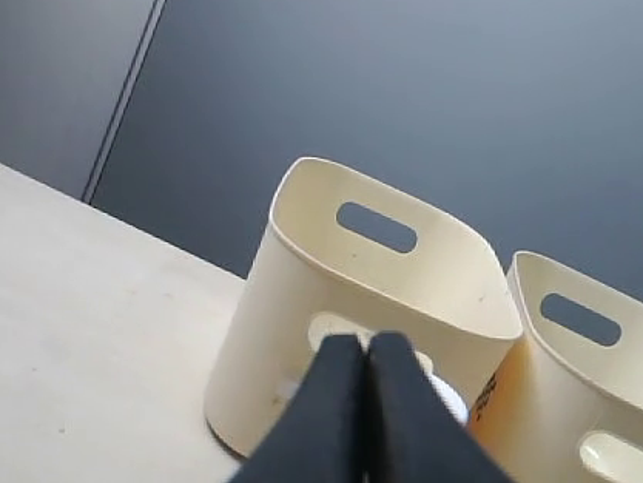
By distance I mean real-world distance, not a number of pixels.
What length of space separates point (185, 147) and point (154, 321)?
551mm

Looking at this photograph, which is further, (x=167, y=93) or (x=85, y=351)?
(x=167, y=93)

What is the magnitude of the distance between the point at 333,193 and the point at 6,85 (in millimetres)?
692

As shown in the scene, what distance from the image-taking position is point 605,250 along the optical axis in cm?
101.1

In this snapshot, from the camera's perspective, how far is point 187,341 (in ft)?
2.03

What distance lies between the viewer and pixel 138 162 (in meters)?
1.16

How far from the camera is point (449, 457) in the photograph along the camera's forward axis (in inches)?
3.22

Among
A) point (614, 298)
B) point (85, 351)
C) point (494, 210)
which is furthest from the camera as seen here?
point (494, 210)

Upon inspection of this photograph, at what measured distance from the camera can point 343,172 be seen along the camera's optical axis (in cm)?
67.2

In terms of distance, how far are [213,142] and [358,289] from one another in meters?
0.72

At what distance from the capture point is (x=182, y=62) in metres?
1.09

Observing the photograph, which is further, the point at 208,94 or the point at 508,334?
the point at 208,94

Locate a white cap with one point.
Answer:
[446,394]

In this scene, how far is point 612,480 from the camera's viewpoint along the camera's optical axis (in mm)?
480

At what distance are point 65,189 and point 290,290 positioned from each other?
825mm

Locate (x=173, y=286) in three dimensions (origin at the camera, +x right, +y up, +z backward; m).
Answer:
(-0.132, -0.039, -0.693)

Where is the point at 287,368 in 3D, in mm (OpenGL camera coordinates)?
(-21, -78, -479)

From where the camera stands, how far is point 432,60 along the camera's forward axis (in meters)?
1.00
